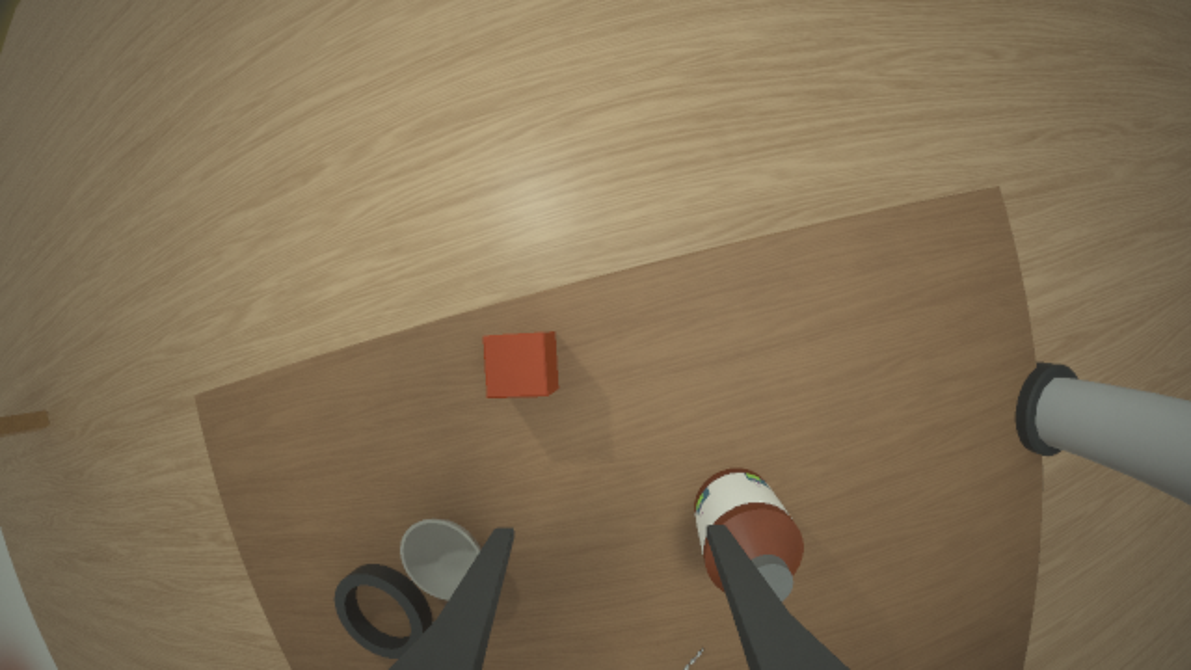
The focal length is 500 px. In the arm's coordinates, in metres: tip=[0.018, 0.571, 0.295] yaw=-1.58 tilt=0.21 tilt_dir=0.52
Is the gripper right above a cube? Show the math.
Cube: pixel (520, 365)
Spot straight below the gripper: (634, 412)
Error right in the image ≈ -0.081 m
Error up in the image ≈ 0.041 m
Image right, in the arm's axes = (cos(yaw), sin(yaw)) = (cos(-1.58), sin(-1.58)) = (-0.009, -1.000)
Image up, in the arm's axes = (-sin(yaw), cos(yaw)) = (1.000, -0.009)
Move = error right · image right + error up · image up = -0.081 · (-0.009, -1.000) + 0.041 · (1.000, -0.009) = (0.042, 0.081) m
New position = tip + move = (0.018, 0.571) + (0.042, 0.081) = (0.060, 0.652) m
Distance to move = √(0.042² + 0.081²) = 0.091 m
Lined up (within 0.02 m)? 0.091 ≥ 0.02, so no
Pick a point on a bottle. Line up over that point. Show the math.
Bottle: pixel (750, 525)
Spot straight below the gripper: (634, 412)
Error right in the image ≈ 0.077 m
Error up in the image ≈ -0.054 m
Image right, in the arm's axes = (cos(yaw), sin(yaw)) = (cos(-1.58), sin(-1.58)) = (-0.009, -1.000)
Image up, in the arm's axes = (-sin(yaw), cos(yaw)) = (1.000, -0.009)
Move = error right · image right + error up · image up = 0.077 · (-0.009, -1.000) + (-0.054) · (1.000, -0.009) = (-0.055, -0.077) m
New position = tip + move = (0.018, 0.571) + (-0.055, -0.077) = (-0.037, 0.494) m
Distance to move = √((-0.055)² + (-0.077)²) = 0.095 m
Lined up before the move (within 0.02 m)? 0.095 ≥ 0.02, so no
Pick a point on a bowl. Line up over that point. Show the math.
Bowl: pixel (438, 555)
Spot straight below the gripper: (634, 412)
Error right in the image ≈ -0.178 m
Error up in the image ≈ -0.140 m
Image right, in the arm's axes = (cos(yaw), sin(yaw)) = (cos(-1.58), sin(-1.58)) = (-0.009, -1.000)
Image up, in the arm's axes = (-sin(yaw), cos(yaw)) = (1.000, -0.009)
Move = error right · image right + error up · image up = -0.178 · (-0.009, -1.000) + (-0.140) · (1.000, -0.009) = (-0.138, 0.179) m
New position = tip + move = (0.018, 0.571) + (-0.138, 0.179) = (-0.120, 0.750) m
Distance to move = √((-0.138)² + 0.179²) = 0.226 m
Lined up before the move (within 0.02 m)? 0.226 ≥ 0.02, so no
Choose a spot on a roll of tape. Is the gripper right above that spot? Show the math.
Roll of tape: pixel (363, 626)
Spot straight below the gripper: (634, 412)
Error right in the image ≈ -0.274 m
Error up in the image ≈ -0.240 m
Image right, in the arm's axes = (cos(yaw), sin(yaw)) = (cos(-1.58), sin(-1.58)) = (-0.009, -1.000)
Image up, in the arm's axes = (-sin(yaw), cos(yaw)) = (1.000, -0.009)
Move = error right · image right + error up · image up = -0.274 · (-0.009, -1.000) + (-0.240) · (1.000, -0.009) = (-0.238, 0.276) m
New position = tip + move = (0.018, 0.571) + (-0.238, 0.276) = (-0.220, 0.847) m
Distance to move = √((-0.238)² + 0.276²) = 0.364 m
Lined up (within 0.02 m)? 0.364 ≥ 0.02, so no
